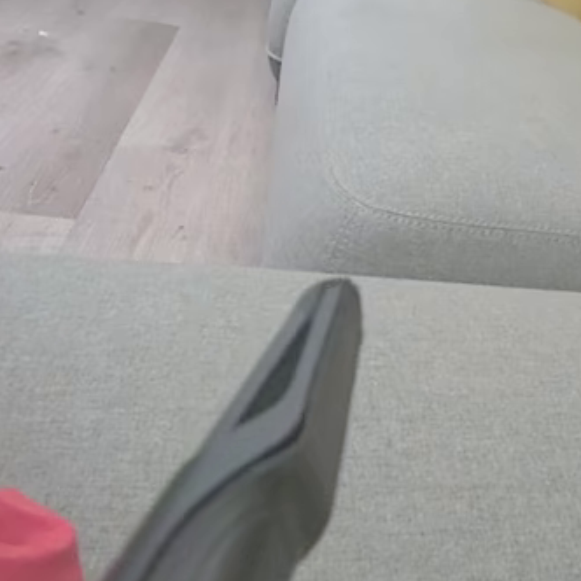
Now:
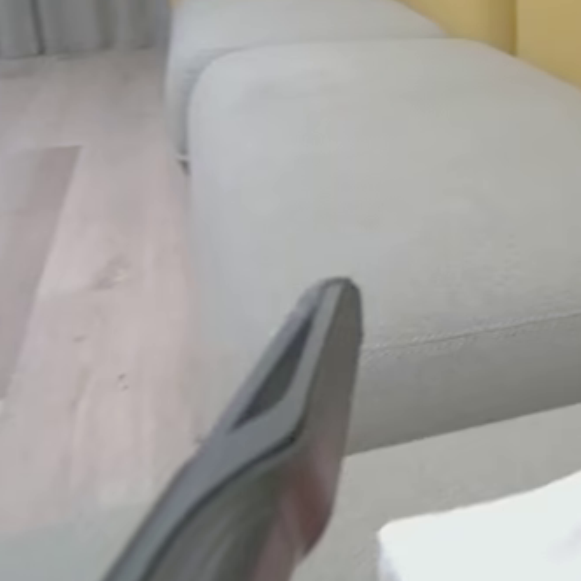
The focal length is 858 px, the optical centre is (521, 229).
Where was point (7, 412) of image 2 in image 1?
[75, 231]
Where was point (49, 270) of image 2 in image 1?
[133, 124]
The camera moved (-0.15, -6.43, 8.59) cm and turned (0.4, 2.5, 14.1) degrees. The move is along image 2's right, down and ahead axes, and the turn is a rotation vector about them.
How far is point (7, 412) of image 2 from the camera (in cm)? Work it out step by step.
Match in image 1: (75, 231)
Lens distortion: too large to triangulate
Depth by eye ~ 108.0 cm
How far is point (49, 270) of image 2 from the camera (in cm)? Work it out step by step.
Match in image 1: (133, 124)
Lens distortion: small
Corrected for the turn = (133, 124) rotated by (-0.4, -2.5, -14.1) degrees = (74, 232)
Disparity in y = 232 - 270 = -38 px
Pixels from centre = 232 - 229 = 3 px
Depth = (focal length * move down - pixels from centre * move ahead) / disparity = (858 * (-6.43) - 3 * 8.59) / (-38) = (-5516.94 - 25.77) / (-38) = -5542.71 / (-38) = 145.9 cm
